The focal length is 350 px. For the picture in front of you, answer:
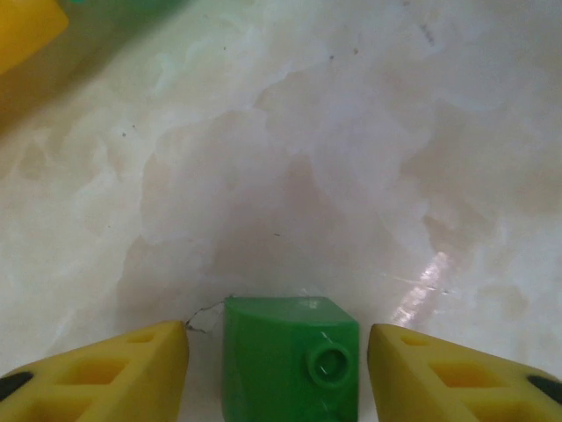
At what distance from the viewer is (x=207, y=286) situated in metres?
0.10

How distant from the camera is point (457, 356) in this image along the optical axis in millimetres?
71

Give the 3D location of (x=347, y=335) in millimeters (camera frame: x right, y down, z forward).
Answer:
(16, 26, 74)

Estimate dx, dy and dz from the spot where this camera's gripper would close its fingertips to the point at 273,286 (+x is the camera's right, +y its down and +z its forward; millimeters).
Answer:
(-1, -13, 10)

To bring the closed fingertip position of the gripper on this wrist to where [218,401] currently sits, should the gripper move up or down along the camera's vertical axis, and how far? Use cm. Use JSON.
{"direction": "down", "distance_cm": 2.1}

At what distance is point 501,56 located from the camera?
4.48 inches

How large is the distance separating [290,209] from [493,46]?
8.8 centimetres

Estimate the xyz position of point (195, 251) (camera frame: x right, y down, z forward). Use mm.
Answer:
(-23, 11, 102)

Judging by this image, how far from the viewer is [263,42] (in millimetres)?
106

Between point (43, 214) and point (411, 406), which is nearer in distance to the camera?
point (411, 406)

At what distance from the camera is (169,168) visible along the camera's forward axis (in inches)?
4.01

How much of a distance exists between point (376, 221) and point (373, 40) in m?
0.06

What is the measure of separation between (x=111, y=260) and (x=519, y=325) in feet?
0.42

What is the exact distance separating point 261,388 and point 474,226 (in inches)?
3.25

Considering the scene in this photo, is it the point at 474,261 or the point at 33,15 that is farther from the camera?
the point at 474,261

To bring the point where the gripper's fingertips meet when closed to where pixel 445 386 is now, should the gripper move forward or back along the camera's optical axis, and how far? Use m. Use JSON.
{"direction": "back", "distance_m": 0.033}

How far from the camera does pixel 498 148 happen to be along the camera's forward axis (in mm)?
112

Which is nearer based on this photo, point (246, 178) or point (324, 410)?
point (324, 410)

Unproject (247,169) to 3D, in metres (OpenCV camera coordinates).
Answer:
(-0.008, -0.013, 0.104)

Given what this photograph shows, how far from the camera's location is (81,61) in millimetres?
100

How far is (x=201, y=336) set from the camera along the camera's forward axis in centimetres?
10.1

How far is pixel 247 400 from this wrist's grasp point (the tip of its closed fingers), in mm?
17

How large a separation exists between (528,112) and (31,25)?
0.14 metres

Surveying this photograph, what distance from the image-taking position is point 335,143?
10.7cm

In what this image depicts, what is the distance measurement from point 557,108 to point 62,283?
166mm
